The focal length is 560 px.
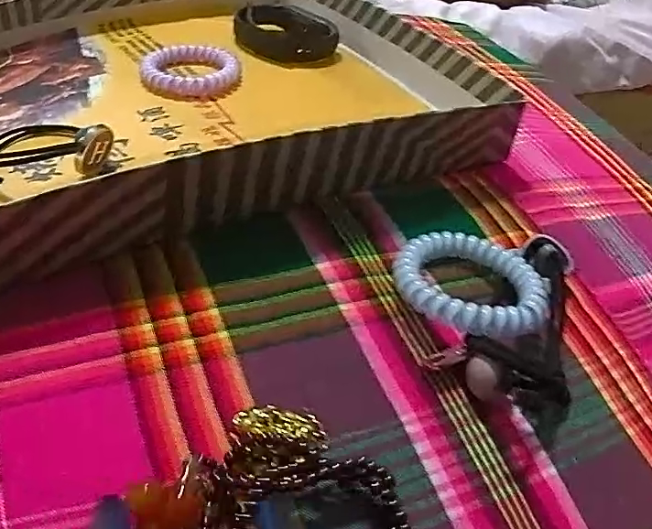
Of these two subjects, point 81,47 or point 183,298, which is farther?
point 81,47

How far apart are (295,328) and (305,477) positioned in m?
0.051

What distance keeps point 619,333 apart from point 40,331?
0.204 metres

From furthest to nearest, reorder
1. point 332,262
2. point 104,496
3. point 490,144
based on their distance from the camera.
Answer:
point 490,144 > point 332,262 > point 104,496

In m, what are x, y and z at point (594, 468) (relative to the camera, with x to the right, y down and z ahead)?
(0.085, 0.056, 0.150)

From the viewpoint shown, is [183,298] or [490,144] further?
[490,144]

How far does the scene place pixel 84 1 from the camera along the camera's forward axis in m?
0.314

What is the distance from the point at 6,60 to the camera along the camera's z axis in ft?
0.938

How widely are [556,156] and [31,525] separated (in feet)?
0.979

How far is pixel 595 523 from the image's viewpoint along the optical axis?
0.136m

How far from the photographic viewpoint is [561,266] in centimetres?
19.8

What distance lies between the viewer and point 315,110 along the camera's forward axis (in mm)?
268

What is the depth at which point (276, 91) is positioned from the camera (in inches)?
10.86

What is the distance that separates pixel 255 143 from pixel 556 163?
18.7cm

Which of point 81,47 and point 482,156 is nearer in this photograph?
point 482,156

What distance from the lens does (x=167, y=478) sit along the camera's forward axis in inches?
4.90

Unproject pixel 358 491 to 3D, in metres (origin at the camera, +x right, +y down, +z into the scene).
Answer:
(0.010, 0.055, 0.131)

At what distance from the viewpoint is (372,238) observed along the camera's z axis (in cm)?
20.7

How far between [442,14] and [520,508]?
0.678 m

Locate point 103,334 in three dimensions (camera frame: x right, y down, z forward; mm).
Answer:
(-64, 20, 153)

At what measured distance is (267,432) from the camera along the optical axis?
134 mm

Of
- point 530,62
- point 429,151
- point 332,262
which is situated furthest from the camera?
point 530,62

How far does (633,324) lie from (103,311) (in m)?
0.197
